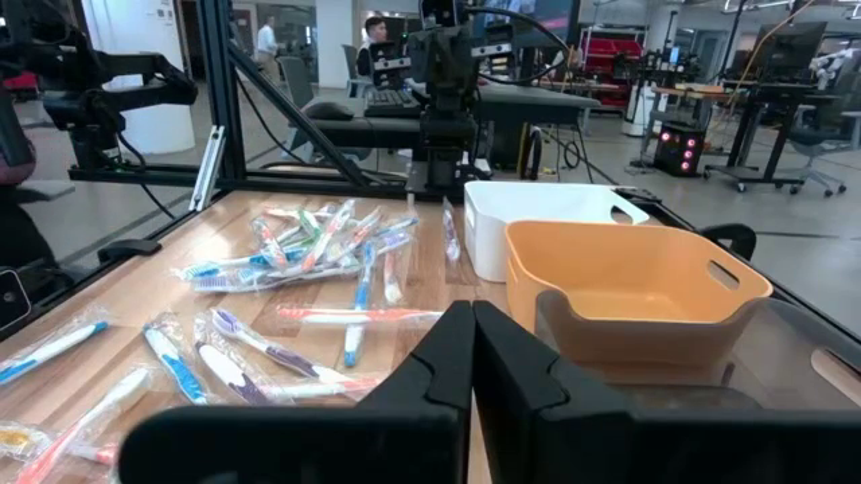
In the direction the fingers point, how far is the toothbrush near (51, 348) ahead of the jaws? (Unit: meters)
0.190 meters
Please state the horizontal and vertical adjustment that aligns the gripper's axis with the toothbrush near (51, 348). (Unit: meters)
0.306 meters left and 0.139 meters down
